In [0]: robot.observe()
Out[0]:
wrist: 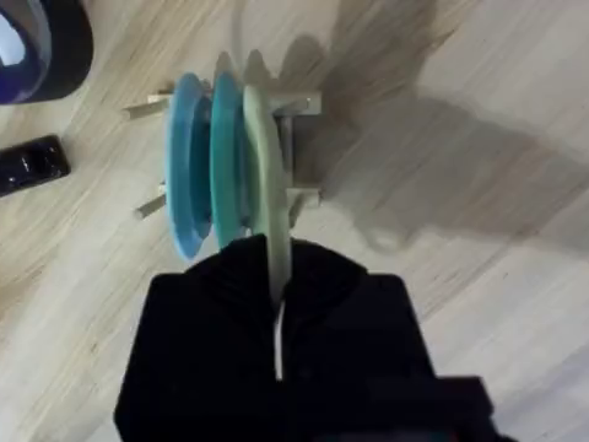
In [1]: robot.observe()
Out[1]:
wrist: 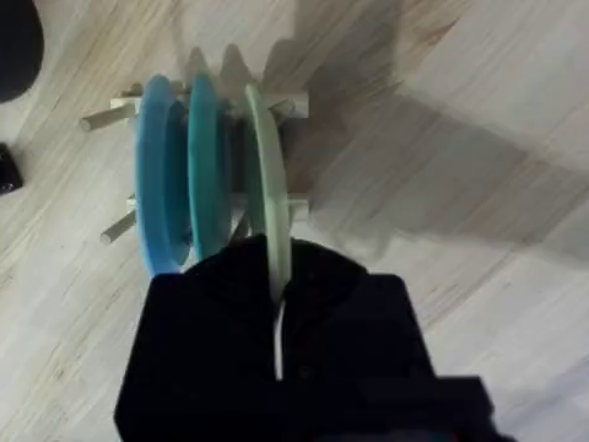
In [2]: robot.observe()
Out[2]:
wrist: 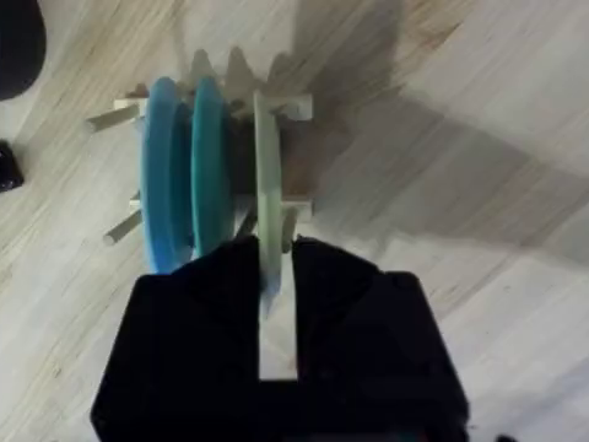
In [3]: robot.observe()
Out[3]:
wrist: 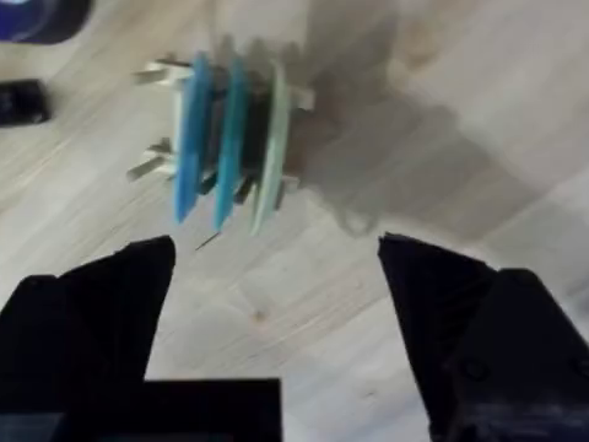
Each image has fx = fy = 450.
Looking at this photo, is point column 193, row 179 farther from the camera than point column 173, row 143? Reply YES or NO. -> NO.
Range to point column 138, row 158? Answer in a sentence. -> Measured from the camera, point column 138, row 158 is 370 millimeters away.
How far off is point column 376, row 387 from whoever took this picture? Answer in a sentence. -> From where the picture was taken, point column 376, row 387 is about 429 millimeters away.
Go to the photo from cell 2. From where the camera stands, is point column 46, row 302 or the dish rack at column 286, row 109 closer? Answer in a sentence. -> Of point column 46, row 302 and the dish rack at column 286, row 109, the shallower in depth is the dish rack at column 286, row 109.
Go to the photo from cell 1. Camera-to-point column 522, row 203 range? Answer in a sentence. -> Point column 522, row 203 is at a depth of 297 millimeters.
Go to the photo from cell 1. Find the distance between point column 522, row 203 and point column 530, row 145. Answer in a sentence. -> Point column 522, row 203 and point column 530, row 145 are 37 millimeters apart.
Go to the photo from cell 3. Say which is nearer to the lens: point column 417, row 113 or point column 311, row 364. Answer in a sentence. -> Looking at point column 417, row 113 and point column 311, row 364, the camera sits closer to point column 417, row 113.
